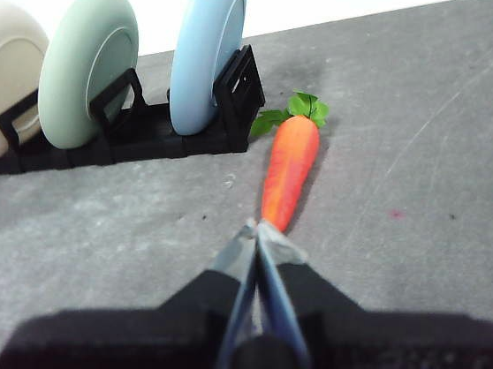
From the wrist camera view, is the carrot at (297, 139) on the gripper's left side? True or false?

False.

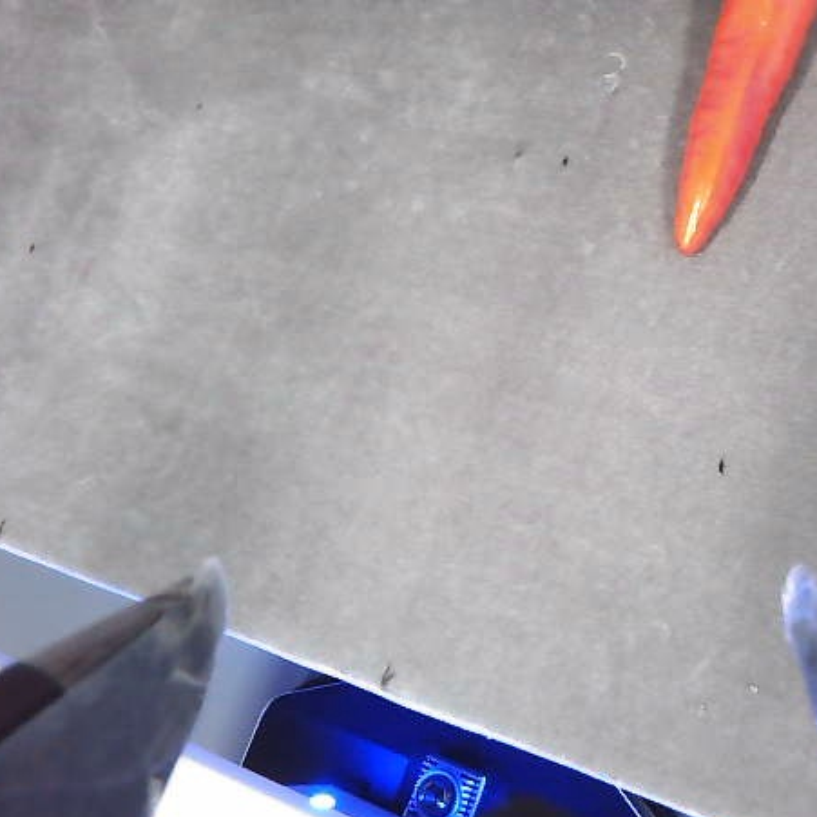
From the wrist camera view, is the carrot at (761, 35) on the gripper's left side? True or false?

False.

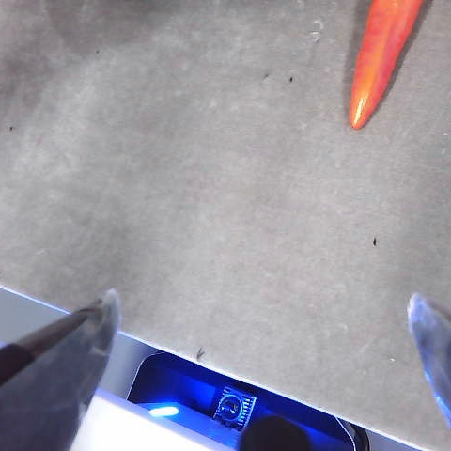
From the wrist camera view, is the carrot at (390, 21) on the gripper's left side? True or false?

False.

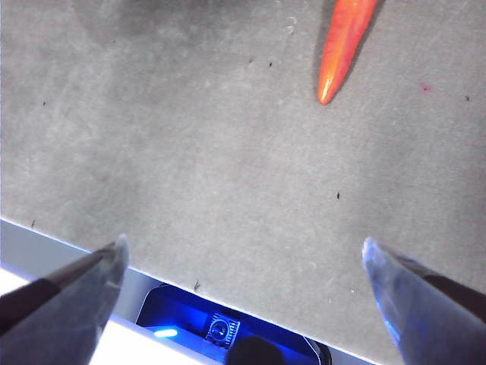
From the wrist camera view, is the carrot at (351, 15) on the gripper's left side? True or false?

False.

